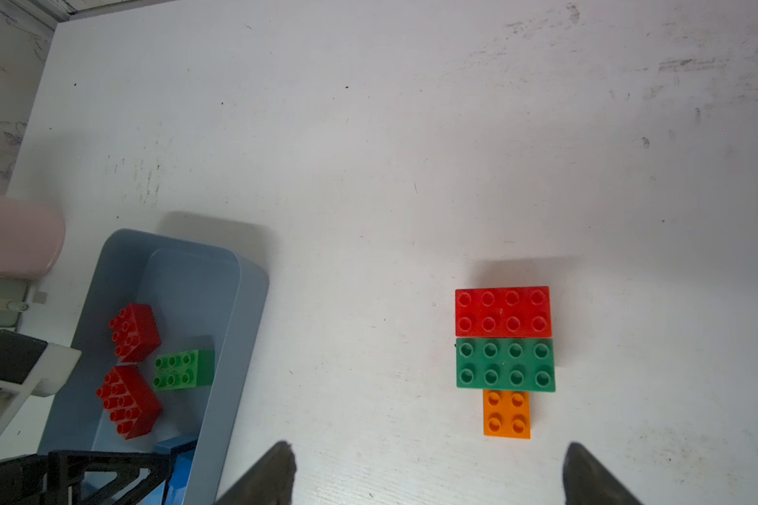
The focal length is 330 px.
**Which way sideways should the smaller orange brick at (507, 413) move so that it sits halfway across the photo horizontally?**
left

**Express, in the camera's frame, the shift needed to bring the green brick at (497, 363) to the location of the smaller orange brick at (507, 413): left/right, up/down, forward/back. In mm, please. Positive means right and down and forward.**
+9, +36, +11

